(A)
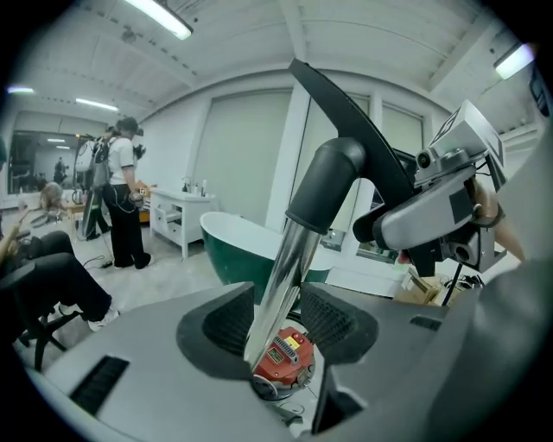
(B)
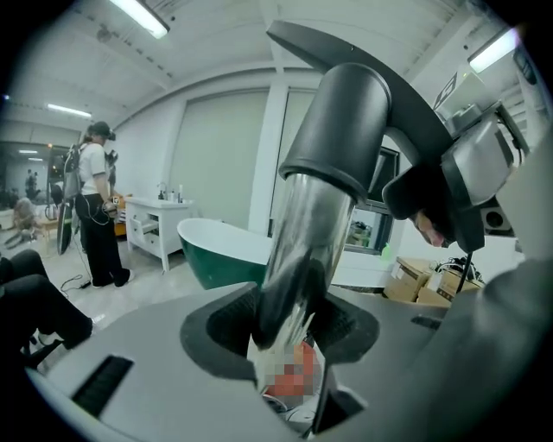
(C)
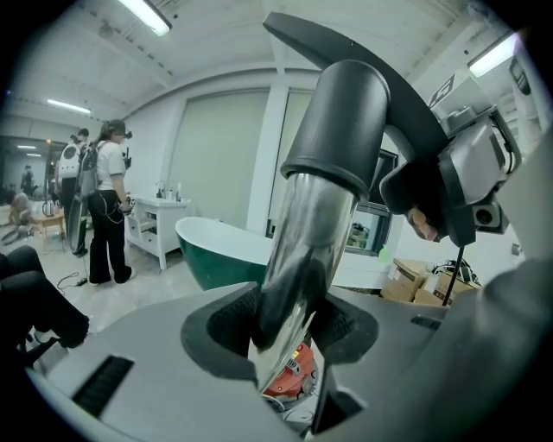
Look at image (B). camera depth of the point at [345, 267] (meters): 1.33
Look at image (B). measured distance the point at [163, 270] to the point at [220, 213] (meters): 1.00
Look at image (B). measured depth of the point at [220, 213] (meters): 1.66
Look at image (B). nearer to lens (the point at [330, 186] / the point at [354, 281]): point at [330, 186]
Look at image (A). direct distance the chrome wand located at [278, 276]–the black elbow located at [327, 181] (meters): 0.09
